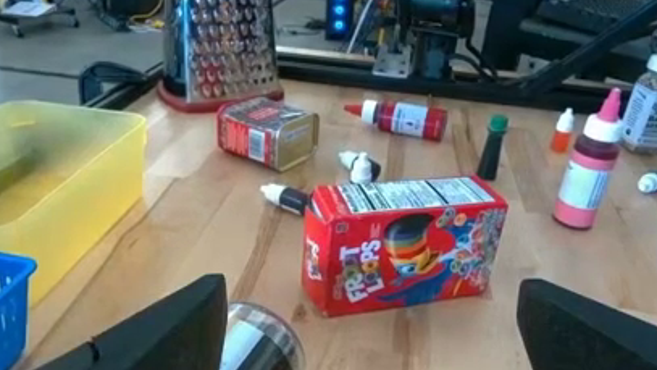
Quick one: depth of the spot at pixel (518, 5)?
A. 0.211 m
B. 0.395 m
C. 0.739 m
C

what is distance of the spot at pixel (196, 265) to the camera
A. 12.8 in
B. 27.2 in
A

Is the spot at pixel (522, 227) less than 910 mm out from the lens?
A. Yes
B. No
A

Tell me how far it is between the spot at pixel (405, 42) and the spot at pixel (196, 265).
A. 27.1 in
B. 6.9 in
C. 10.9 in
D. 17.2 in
D

